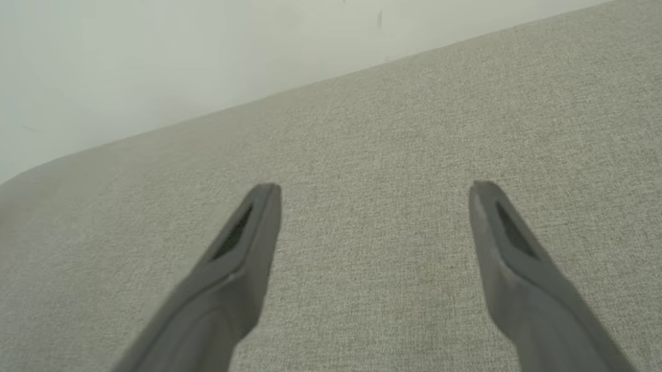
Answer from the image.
Q1. Find the real distance, not the image one, between the surface at column 461, row 321 and the surface at column 200, row 360.
a. 29 cm b. 15 cm
A1. b

Q2. From the surface at column 69, row 40, how far is the surface at column 156, row 266?
a. 46 cm b. 76 cm c. 28 cm d. 17 cm
A2. a

Q3. How far away from the viewer does the surface at column 563, row 197 sit?
a. 22 cm b. 42 cm
A3. a

